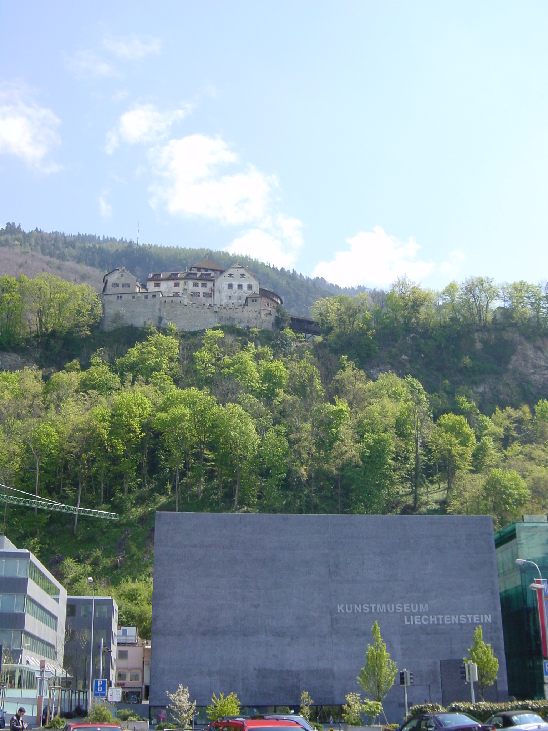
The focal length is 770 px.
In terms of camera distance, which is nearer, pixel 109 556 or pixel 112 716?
pixel 112 716

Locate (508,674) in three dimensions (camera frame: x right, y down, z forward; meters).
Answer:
(14.75, 19.40, 48.31)

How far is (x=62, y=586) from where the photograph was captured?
213 feet

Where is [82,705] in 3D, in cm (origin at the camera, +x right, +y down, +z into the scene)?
(-1207, 2147, 4862)

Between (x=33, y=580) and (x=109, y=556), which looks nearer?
(x=33, y=580)

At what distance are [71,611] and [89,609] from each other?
4.94ft

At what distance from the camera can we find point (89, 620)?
6650 centimetres

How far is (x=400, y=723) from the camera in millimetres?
42156

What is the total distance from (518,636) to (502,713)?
2691 centimetres

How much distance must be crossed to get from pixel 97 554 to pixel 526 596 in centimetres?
3970

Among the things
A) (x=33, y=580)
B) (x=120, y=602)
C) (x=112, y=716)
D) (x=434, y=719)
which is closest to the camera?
(x=434, y=719)

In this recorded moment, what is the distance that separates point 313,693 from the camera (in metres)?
43.0

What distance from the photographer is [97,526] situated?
7462 centimetres

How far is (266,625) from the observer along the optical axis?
1735 inches

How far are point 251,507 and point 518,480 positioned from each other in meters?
26.3

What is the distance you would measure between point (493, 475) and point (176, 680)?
41.6 meters

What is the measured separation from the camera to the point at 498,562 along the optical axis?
5100cm

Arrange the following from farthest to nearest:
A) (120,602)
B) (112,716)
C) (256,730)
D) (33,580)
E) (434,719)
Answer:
(120,602), (33,580), (112,716), (434,719), (256,730)

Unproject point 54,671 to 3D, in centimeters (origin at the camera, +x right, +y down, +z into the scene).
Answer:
(-1590, 2217, 5572)

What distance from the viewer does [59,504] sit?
74.7m

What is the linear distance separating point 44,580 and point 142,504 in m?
23.2

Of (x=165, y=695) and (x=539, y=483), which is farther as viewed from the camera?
(x=539, y=483)

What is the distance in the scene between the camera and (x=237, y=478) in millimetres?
79312
